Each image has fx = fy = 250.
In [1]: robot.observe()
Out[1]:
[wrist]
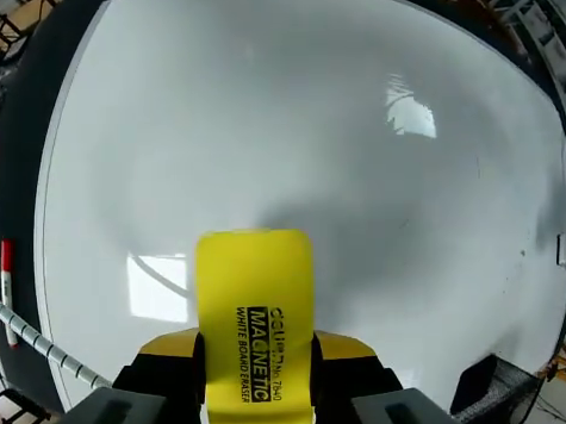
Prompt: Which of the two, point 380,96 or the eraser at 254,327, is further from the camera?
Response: point 380,96

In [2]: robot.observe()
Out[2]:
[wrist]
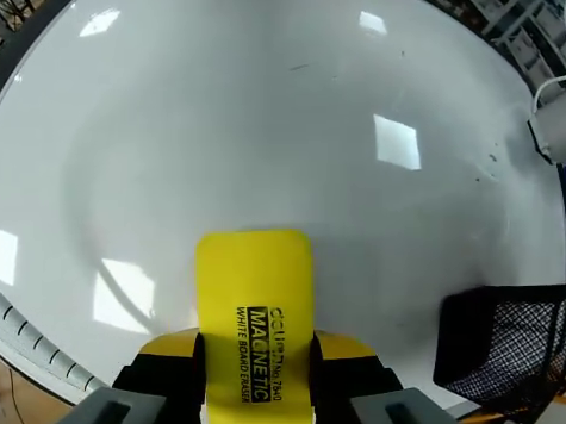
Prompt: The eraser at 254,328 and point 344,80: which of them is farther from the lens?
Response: point 344,80

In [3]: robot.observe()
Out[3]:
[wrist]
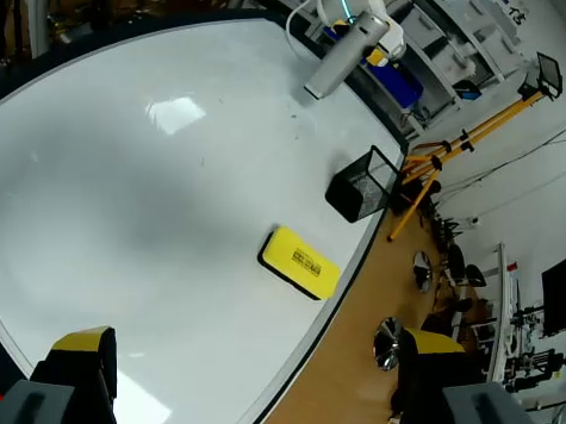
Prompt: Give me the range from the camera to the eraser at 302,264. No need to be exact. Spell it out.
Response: thirty-one centimetres

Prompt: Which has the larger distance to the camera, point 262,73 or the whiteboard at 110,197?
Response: point 262,73

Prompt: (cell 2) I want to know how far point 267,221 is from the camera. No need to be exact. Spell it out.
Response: fourteen centimetres

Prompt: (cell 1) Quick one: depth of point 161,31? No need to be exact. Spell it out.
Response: nineteen centimetres

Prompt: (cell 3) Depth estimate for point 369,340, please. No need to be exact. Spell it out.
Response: one hundred thirty-seven centimetres

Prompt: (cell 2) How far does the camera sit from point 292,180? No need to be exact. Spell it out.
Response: fifteen centimetres

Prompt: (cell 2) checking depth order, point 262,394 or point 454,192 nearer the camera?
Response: point 262,394

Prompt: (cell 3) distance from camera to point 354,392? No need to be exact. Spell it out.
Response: one hundred seventeen centimetres

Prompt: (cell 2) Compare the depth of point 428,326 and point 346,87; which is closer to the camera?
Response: point 428,326

